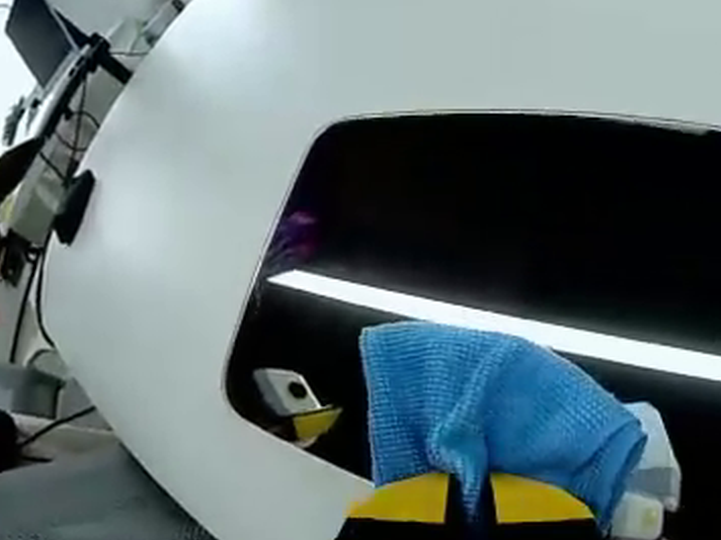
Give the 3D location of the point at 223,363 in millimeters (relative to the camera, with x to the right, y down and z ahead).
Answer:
(-72, 47, 210)

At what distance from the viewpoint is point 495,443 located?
0.340 feet

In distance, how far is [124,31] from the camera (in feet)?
11.738

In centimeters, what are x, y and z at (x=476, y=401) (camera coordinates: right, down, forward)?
(3.1, 3.6, 10.8)

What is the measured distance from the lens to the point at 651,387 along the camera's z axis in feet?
0.344

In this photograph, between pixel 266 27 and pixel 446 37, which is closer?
pixel 446 37

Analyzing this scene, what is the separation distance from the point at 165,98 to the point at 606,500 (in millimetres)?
532

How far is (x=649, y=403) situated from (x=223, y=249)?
22.5cm

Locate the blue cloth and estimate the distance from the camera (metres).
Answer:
(485,411), 0.107 metres

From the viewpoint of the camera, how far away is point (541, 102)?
167 millimetres

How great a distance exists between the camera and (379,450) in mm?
116

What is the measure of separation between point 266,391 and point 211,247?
10.6 cm

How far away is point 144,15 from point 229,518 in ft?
17.599

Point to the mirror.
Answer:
[584, 251]

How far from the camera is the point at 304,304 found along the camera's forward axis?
0.624 ft

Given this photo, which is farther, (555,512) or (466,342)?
(466,342)

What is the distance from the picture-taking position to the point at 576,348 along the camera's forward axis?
123 millimetres

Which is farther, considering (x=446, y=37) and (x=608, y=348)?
(x=446, y=37)

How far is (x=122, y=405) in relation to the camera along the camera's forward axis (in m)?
0.257
